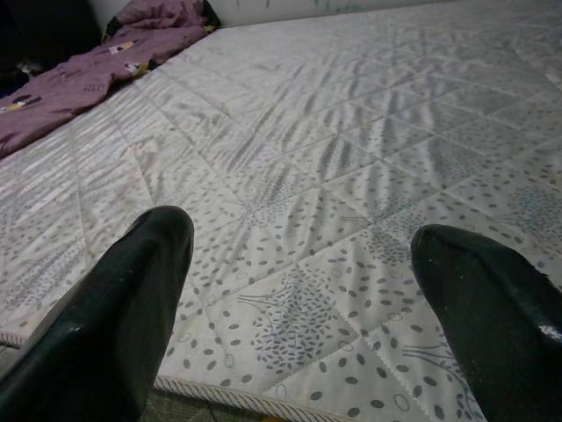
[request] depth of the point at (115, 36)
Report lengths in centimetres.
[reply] roughly 143.0 cm
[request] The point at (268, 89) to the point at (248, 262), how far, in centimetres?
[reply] roughly 50.6 cm
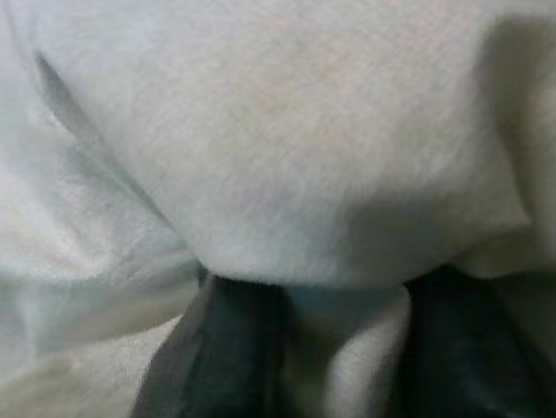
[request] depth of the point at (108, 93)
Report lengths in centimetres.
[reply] roughly 7.0 cm
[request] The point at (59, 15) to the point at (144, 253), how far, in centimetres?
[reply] roughly 4.4 cm
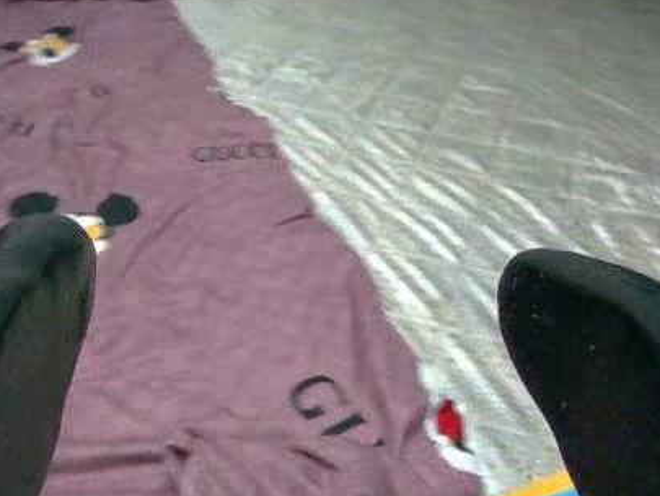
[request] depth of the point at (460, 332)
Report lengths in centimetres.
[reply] roughly 62.4 cm
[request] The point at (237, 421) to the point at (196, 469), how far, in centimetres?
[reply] roughly 10.7 cm
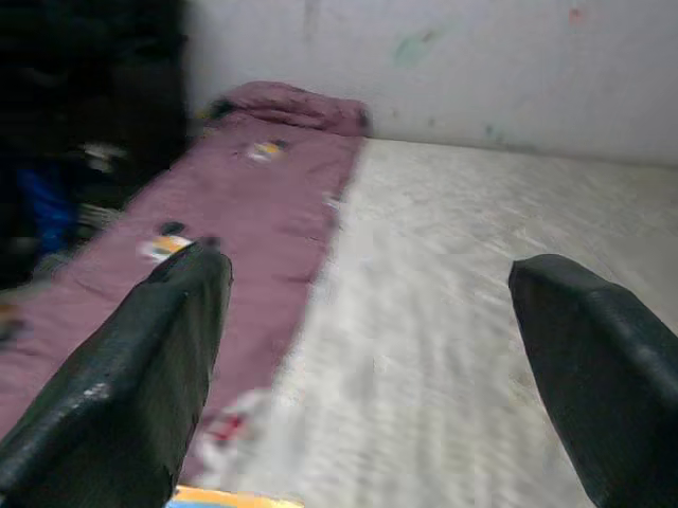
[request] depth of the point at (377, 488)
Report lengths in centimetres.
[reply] roughly 43.9 cm
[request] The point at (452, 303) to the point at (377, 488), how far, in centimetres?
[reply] roughly 33.3 cm
